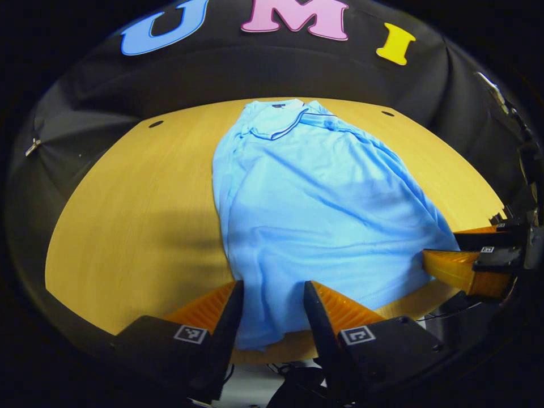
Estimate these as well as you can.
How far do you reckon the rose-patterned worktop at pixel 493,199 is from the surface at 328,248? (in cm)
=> I don't see any rose-patterned worktop in this image.
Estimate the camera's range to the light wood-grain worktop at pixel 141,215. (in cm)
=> 19.8 cm.
